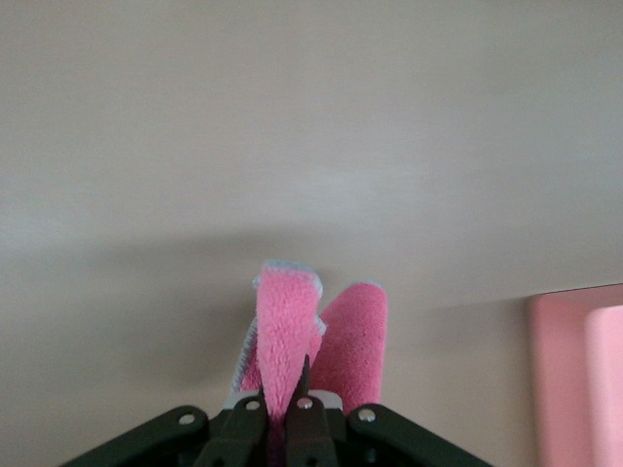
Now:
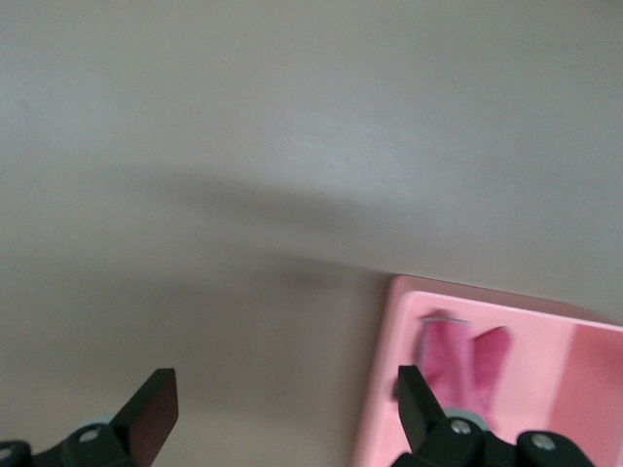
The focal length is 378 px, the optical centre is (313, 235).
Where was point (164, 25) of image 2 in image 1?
[244, 120]
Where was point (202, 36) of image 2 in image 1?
[286, 121]
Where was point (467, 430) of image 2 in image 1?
on the gripper
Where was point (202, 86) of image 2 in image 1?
[298, 168]
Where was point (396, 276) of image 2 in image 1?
[532, 298]
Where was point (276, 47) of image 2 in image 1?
[362, 112]
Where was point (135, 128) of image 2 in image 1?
[239, 230]
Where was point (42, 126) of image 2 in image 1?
[137, 257]
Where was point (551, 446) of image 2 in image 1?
on the gripper
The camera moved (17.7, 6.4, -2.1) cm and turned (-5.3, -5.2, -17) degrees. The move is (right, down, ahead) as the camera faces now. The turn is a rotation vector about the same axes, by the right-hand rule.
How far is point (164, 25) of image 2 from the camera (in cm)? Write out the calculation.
In image 1: (244, 120)
Lens distortion: small
Without the rotation = (244, 120) rotated by (5.3, 5.2, 17) degrees = (319, 71)
Disparity in x = 319 - 164 = 155 px
Pixels from centre = 319 - 313 = 6 px
Depth = (focal length · move right - pixels from centre · move ahead) / disparity = (378 · 17.7 - 6 · (-2.1)) / 155 = (6690.6 - (-12.6)) / 155 = 6703.2 / 155 = 43.2 cm
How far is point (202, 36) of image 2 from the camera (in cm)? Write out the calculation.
In image 1: (286, 121)
Lens distortion: small
Without the rotation = (286, 121) rotated by (5.3, 5.2, 17) degrees = (361, 84)
Disparity in x = 361 - 202 = 159 px
Pixels from centre = 361 - 313 = 48 px
Depth = (focal length · move right - pixels from centre · move ahead) / disparity = (378 · 17.7 - 48 · (-2.1)) / 159 = (6690.6 - (-100.8)) / 159 = 6791.4 / 159 = 42.7 cm
